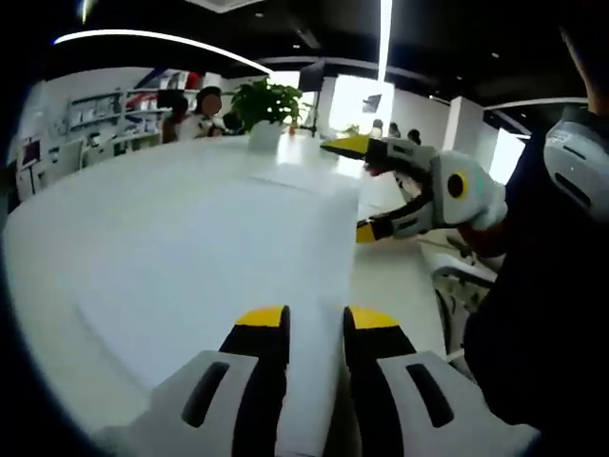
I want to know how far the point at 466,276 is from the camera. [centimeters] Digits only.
37.1
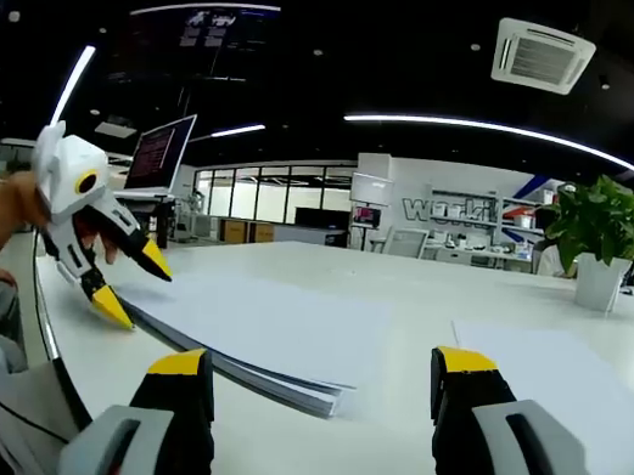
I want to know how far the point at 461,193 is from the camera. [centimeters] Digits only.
459.1
